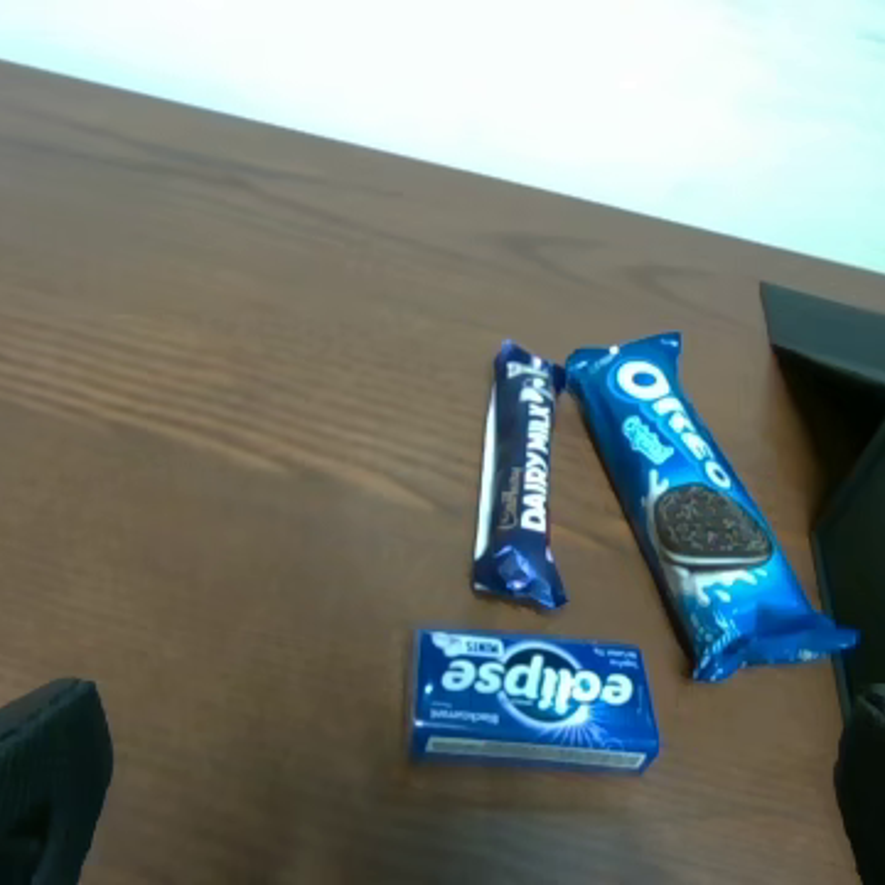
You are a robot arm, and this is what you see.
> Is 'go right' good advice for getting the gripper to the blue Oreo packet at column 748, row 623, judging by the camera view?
yes
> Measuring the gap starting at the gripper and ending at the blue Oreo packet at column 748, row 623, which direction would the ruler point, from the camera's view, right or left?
right
